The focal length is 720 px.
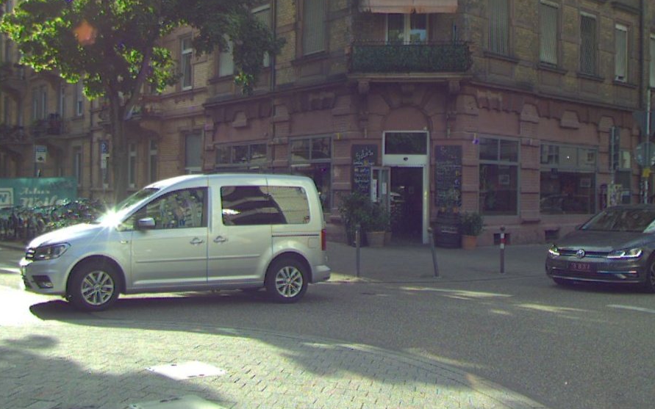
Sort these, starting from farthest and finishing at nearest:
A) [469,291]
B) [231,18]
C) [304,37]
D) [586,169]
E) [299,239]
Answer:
[586,169]
[304,37]
[231,18]
[469,291]
[299,239]

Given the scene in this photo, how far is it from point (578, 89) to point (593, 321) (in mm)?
17554

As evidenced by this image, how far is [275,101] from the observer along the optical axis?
2297 centimetres

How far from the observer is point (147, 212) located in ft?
31.2

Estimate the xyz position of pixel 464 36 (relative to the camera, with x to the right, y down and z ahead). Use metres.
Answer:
(3.63, -4.34, 19.57)

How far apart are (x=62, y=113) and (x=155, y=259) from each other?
29548 mm

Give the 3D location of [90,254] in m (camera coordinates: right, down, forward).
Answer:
(-3.10, 0.63, 9.27)

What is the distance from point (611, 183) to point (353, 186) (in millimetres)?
10639

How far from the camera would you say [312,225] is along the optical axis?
10.5 m

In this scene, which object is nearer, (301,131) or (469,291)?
(469,291)

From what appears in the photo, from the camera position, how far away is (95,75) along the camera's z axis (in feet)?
65.2

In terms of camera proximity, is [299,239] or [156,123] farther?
[156,123]

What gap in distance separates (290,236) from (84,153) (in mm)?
26987

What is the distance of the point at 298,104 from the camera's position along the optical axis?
72.3 feet

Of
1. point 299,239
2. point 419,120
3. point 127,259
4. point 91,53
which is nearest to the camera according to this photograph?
point 127,259

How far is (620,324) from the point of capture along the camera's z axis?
853 centimetres

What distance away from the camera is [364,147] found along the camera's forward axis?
20.5m

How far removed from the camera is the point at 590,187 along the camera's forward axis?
83.8 ft

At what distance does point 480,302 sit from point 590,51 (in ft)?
59.6

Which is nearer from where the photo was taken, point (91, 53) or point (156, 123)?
point (91, 53)

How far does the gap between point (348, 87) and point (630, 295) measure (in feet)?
36.7

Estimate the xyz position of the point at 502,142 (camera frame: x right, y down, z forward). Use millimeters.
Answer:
(5289, -1827, 22479)

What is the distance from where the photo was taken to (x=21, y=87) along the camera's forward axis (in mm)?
41176
